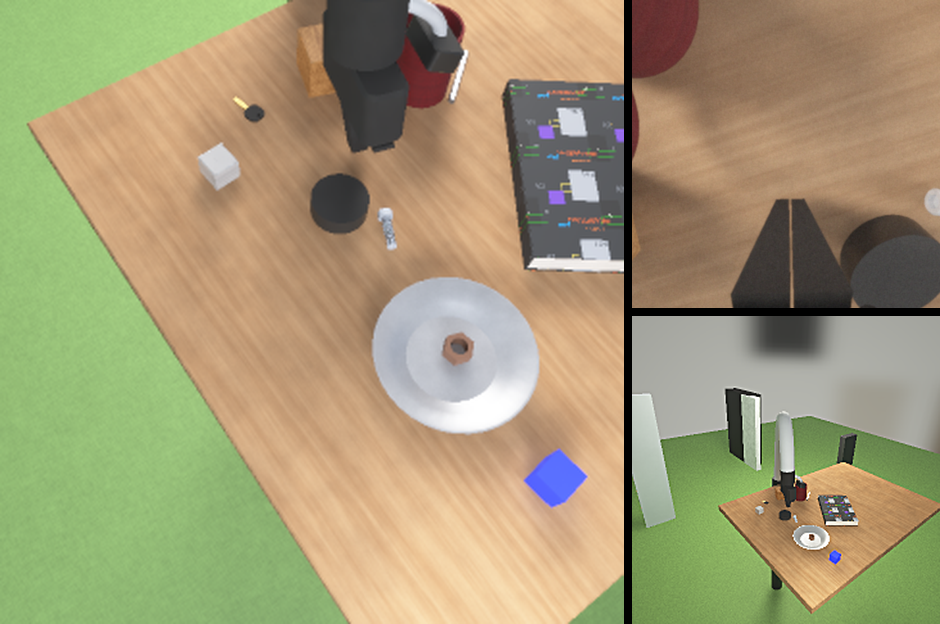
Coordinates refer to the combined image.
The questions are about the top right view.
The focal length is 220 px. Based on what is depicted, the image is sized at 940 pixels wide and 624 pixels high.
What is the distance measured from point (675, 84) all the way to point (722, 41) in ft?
0.10

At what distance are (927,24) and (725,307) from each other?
204mm

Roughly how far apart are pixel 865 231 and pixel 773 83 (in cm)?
9.9

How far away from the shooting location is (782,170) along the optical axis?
122 mm

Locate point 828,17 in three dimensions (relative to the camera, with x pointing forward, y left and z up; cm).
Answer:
(10.3, -2.0, 6.2)

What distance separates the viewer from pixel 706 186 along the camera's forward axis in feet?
0.40

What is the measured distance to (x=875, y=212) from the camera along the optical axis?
0.13 m

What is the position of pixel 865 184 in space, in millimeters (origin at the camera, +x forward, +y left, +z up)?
(127, -47, -18)

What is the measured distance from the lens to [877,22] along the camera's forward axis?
0.343 feet

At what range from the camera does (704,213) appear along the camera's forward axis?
127 mm

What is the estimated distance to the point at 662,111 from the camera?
110 mm

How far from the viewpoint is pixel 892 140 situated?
0.397 feet

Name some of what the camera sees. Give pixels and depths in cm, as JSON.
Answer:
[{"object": "cap", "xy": [894, 264], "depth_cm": 11.9}]

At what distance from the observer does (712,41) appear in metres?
0.10

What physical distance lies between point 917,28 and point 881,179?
0.08 metres
